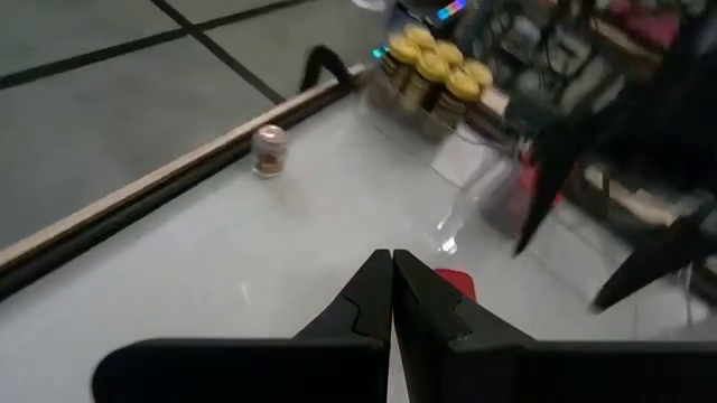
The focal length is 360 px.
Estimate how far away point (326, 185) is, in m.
0.483
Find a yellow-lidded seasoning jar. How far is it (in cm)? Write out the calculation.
Position in the image: (421, 90)
Opposite edges: (411, 111), (438, 56)
Apparent size = sqrt((438 - 411)^2 + (111 - 56)^2) = 61 px
Real size ≈ 8.8 cm
Distance from the camera = focal length * real size / apparent size = 360 * 8.8 / 61 = 51.9 cm
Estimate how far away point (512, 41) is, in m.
2.402
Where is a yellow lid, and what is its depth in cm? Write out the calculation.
Position in the image: (431, 67)
Opposite edges: (421, 55), (444, 78)
Apparent size = sqrt((444 - 421)^2 + (78 - 55)^2) = 33 px
Real size ≈ 4.9 cm
Distance from the camera = focal length * real size / apparent size = 360 * 4.9 / 33 = 53.5 cm
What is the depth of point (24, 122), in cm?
132.6
